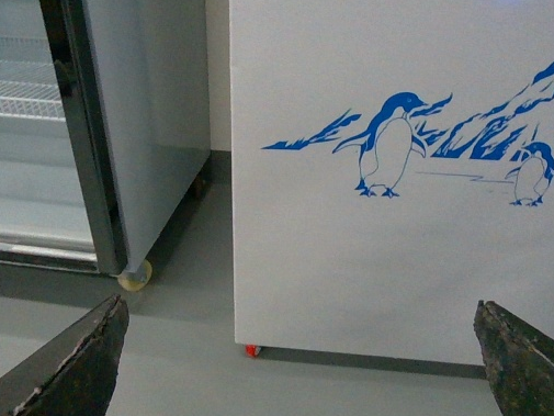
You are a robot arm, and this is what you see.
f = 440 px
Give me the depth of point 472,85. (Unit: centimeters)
Close to 44.8 cm.
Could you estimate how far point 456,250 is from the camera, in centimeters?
Somewhere near 54.3 cm.
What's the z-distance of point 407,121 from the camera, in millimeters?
472 mm.
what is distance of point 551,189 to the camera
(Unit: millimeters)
492 mm from the camera.
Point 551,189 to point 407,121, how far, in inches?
Looks like 7.1 in.
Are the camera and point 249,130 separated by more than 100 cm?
no
